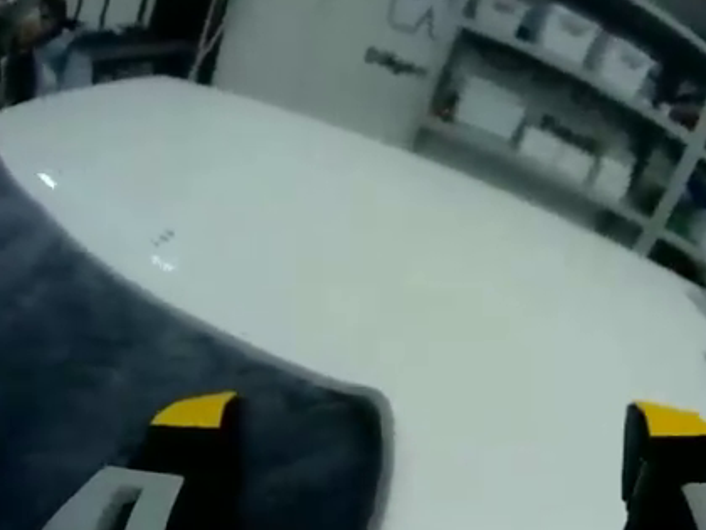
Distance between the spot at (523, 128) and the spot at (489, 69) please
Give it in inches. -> 19.7 inches
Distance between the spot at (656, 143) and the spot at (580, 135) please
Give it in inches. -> 23.8 inches
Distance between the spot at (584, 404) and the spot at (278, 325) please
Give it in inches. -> 10.3 inches
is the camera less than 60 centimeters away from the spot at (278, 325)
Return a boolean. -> true
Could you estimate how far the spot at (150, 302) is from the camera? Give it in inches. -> 9.1 inches
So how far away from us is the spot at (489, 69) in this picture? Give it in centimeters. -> 195.4 centimeters
